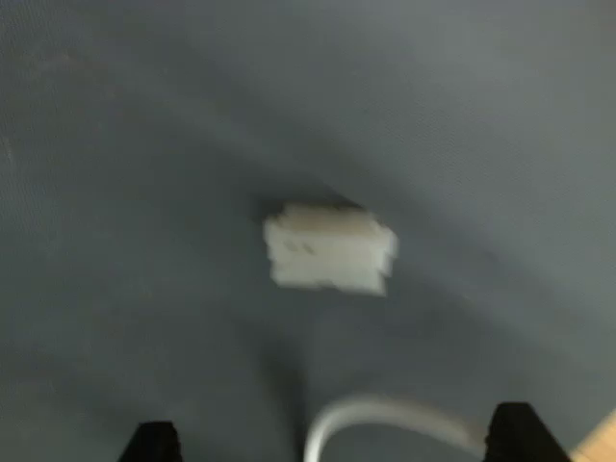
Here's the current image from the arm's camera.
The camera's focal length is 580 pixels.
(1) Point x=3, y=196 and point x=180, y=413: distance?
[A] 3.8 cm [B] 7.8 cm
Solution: B
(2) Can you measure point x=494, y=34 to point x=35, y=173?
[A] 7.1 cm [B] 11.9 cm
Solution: B
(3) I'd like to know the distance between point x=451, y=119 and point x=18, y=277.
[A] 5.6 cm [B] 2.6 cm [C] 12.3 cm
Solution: C
